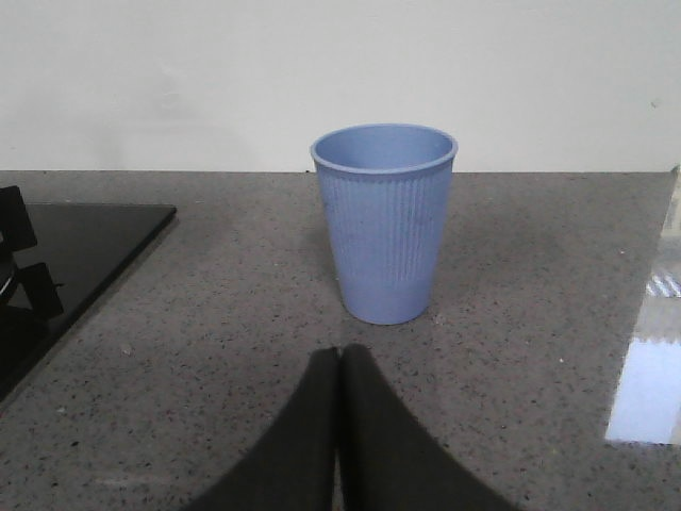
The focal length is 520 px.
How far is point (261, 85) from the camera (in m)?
0.52
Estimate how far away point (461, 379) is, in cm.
27.9
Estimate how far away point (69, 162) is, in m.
0.59
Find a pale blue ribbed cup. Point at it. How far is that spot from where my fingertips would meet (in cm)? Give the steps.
Where the fingertips would meet: pixel (347, 385), depth ≈ 11.7 cm
Pale blue ribbed cup: pixel (384, 175), depth ≈ 25.8 cm
Forward = object depth − fingertip depth = 25.8 − 11.7 = 14.1 cm
Right of the fingertips ≈ 1.9 cm
Down from the fingertips ≈ -6.6 cm
Distance = √(forward² + right² + down²) = √(14.1² + 1.9² + (-6.6)²) = 15.7 cm
